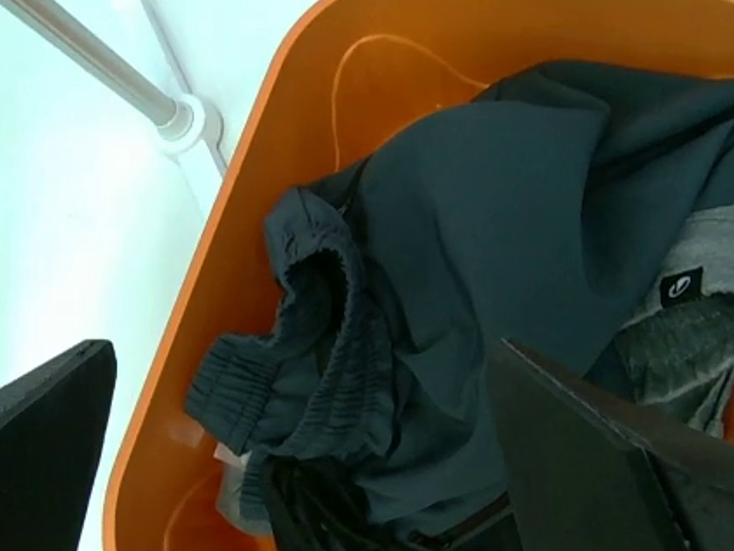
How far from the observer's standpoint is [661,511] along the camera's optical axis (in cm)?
8.0

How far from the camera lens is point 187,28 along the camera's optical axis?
633 millimetres

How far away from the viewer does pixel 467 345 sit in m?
0.302

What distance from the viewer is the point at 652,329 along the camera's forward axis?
30.3 cm

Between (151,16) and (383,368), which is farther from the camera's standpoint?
(151,16)

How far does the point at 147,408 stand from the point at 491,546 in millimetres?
205

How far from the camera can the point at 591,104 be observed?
1.182 feet

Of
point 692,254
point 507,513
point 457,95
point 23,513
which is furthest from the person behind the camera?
point 457,95

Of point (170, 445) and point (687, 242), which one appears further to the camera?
point (170, 445)

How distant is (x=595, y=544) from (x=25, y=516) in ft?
0.272

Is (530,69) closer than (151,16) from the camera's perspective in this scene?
Yes

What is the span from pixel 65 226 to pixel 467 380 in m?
0.454

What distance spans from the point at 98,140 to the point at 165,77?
0.299 ft

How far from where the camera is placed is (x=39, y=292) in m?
0.594

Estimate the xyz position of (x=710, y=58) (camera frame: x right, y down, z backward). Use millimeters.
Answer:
(174, -110, -361)

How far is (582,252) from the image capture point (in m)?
0.275

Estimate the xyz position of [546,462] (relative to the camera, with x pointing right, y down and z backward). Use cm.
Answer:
(3.0, 3.1, -11.7)

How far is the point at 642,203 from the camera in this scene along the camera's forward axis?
11.91 inches

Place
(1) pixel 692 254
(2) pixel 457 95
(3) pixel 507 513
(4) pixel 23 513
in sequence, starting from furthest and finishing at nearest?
(2) pixel 457 95, (3) pixel 507 513, (1) pixel 692 254, (4) pixel 23 513

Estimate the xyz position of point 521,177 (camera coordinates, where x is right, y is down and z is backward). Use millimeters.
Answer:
(65, -42, -298)

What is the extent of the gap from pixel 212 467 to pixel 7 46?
21.51 inches

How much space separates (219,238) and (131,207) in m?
0.259

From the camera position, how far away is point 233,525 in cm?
39.3
